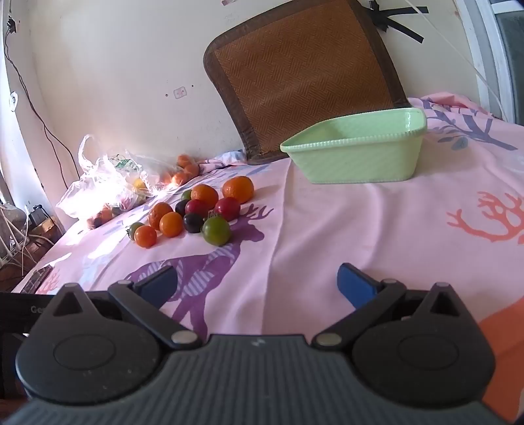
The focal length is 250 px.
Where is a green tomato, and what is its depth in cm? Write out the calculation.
Position in the image: (215, 229)
Edge pixels: (211, 217), (221, 245)
Apparent size = sqrt((221 - 211)^2 + (245 - 217)^2) = 30 px
Real size ≈ 2.9 cm
Distance from the camera = focal length * real size / apparent size = 250 * 2.9 / 30 = 24.2 cm
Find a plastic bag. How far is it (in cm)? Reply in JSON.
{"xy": [102, 194], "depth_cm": 53.2}
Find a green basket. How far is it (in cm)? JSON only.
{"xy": [370, 146], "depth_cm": 20.5}
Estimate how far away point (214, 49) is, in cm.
45.7
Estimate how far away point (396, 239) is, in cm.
15.4
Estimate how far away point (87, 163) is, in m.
0.480
